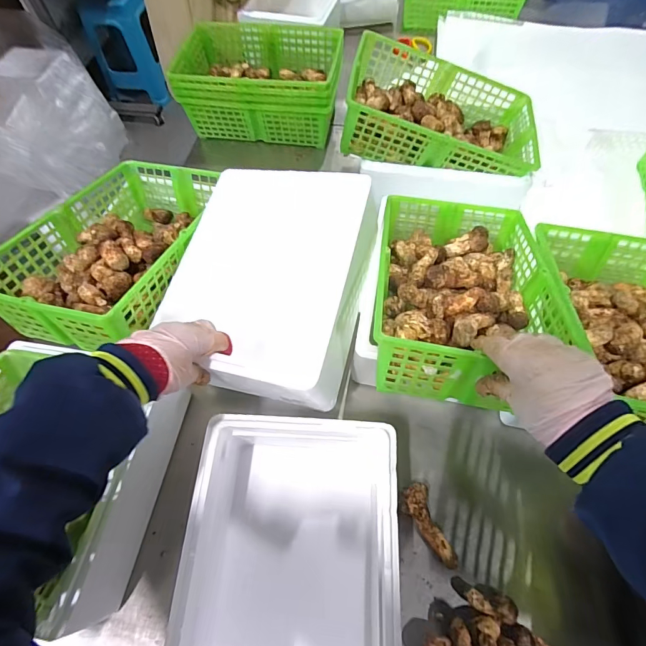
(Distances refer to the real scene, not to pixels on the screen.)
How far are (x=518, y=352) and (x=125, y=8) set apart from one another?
8.102ft

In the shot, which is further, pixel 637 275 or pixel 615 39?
pixel 615 39

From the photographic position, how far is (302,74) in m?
0.892

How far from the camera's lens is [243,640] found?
0.443 metres

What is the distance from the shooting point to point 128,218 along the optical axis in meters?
0.688

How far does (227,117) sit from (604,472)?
90.1cm

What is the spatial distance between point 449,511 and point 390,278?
33.3 cm

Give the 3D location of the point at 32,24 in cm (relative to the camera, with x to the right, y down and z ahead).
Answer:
(-129.3, -132.9, 167.9)

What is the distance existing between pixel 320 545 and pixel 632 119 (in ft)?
3.423

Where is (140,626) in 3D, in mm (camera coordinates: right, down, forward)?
(-227, 377, 469)

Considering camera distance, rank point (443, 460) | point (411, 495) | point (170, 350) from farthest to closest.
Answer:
point (443, 460) > point (411, 495) > point (170, 350)

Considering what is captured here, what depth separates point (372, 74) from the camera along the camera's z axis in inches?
28.21

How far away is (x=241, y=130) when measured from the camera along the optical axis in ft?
2.843

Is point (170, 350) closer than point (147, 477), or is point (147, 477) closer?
point (170, 350)

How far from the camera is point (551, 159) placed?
0.738 metres

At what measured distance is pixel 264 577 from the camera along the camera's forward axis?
0.476 metres

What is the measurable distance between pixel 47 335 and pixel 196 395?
21.9 cm

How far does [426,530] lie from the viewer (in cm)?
49.2

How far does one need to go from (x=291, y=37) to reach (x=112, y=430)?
91.7 cm

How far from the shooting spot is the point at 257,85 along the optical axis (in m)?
0.763

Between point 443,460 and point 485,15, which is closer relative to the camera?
point 443,460

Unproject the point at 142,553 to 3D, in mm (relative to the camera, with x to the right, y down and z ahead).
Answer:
(-242, 309, 506)

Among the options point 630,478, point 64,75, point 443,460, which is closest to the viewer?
point 630,478
